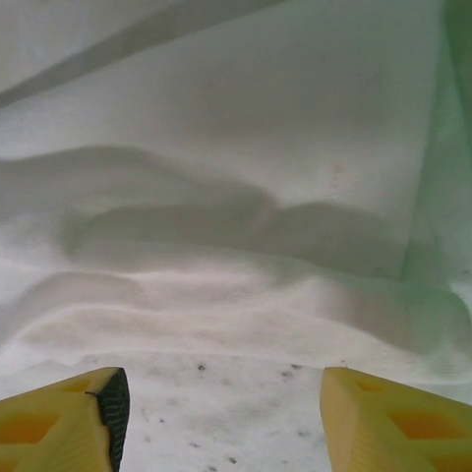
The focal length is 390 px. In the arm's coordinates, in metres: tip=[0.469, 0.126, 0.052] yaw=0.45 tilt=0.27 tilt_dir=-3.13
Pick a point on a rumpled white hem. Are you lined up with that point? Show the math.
Rumpled white hem: at (231, 305)
Going straight down, the gripper lands at: (250, 309)
Gap right in the image ≈ -0.006 m
Gap up in the image ≈ 0.001 m
Image right, in the arm's axes = (cos(yaw), sin(yaw)) = (cos(0.45), sin(0.45)) = (0.900, 0.435)
Image up, in the arm's axes = (-sin(yaw), cos(yaw)) = (-0.435, 0.900)
Move = gap right × image right + gap up × image up = -0.006 × (0.900, 0.435) + 0.001 × (-0.435, 0.900) = (-0.006, -0.002) m
New position = tip + move = (0.469, 0.126) + (-0.006, -0.002) = (0.463, 0.124) m
Distance to move = √((-0.006)² + (-0.002)²) = 0.006 m
Lined up (within 0.02 m)? 0.006 < 0.02, so yes
